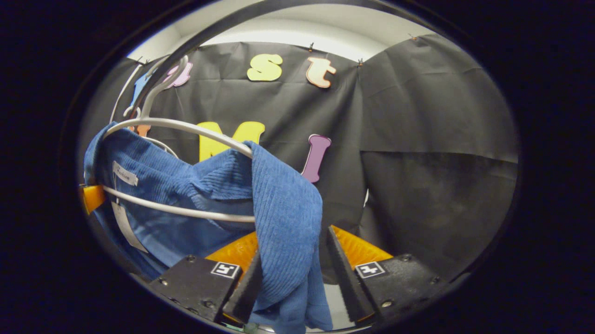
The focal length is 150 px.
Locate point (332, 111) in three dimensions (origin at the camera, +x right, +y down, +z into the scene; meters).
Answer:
(0.176, -0.351, 0.704)

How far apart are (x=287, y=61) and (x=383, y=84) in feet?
1.90

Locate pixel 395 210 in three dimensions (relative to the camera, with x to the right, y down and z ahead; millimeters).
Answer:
(390, 183, 485)

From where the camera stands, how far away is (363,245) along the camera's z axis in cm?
9.6

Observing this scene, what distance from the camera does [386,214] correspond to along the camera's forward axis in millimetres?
538

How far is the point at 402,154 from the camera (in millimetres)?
479

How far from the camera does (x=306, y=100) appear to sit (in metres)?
0.67

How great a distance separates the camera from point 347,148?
2.385ft

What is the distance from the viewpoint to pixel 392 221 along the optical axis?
0.49m

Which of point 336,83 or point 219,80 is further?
point 336,83

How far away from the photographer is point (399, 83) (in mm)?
475

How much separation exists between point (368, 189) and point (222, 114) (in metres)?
0.85

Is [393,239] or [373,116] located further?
[373,116]

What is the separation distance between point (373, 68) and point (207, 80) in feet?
3.30

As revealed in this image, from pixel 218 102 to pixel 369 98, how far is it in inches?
32.44

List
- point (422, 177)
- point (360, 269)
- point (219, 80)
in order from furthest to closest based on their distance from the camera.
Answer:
point (219, 80) > point (422, 177) > point (360, 269)

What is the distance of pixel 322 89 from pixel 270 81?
29.0 cm

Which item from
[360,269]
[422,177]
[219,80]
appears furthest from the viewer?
[219,80]

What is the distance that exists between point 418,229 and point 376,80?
2.950ft

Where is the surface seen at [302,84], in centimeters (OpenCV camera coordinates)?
(2.1, -51.9, 66.4)

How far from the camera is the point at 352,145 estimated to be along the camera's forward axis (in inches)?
28.78

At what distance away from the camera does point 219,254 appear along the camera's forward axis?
77 millimetres

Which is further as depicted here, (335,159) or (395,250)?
(335,159)
